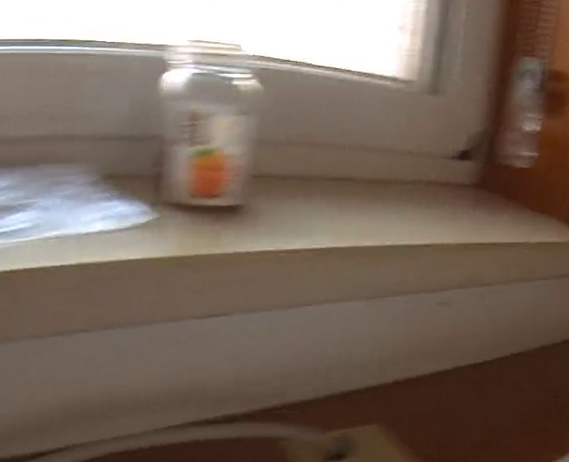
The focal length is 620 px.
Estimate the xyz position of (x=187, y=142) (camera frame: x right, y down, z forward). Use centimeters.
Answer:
(-4.6, -4.3, 29.3)

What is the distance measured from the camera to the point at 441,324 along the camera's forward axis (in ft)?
1.366

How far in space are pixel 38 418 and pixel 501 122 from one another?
434 millimetres

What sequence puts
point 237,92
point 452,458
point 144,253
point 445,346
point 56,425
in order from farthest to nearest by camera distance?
point 445,346
point 452,458
point 237,92
point 56,425
point 144,253

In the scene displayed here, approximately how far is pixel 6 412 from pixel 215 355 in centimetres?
11.1

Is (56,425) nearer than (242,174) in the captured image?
Yes

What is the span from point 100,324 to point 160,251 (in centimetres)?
3.7

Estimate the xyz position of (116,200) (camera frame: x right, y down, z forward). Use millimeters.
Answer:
(-76, -15, 275)

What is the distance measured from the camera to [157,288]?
23.5cm

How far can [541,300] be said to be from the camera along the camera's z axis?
1.603 feet

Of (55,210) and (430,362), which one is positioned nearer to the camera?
(55,210)

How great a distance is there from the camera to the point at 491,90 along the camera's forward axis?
521mm

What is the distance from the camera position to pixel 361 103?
17.59 inches

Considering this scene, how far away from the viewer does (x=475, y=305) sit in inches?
17.02

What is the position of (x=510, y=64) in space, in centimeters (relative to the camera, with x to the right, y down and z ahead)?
(19.9, -14.9, 50.1)

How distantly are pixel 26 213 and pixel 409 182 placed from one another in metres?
0.325

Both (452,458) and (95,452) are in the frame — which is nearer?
(95,452)

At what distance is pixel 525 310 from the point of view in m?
0.479

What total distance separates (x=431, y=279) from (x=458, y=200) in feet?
0.489

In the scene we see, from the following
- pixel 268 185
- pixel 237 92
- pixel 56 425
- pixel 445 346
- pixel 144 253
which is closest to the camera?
pixel 144 253

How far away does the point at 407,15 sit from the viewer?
491mm

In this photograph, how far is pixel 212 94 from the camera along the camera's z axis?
11.53 inches

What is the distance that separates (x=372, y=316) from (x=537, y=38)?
294 mm
